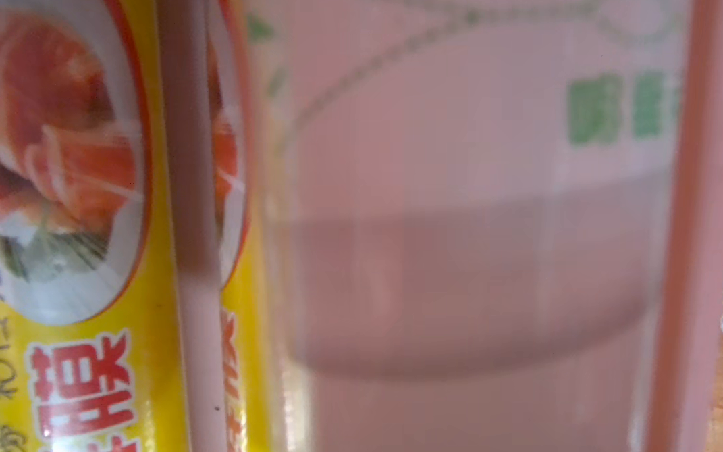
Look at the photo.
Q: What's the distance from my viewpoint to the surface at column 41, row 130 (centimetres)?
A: 9.8cm
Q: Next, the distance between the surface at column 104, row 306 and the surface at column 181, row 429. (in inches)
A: 1.3in
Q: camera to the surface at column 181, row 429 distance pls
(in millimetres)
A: 117mm
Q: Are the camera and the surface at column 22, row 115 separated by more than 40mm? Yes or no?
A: yes
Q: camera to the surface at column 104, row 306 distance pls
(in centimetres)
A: 10.4cm
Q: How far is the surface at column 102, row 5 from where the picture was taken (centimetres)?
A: 9.7cm
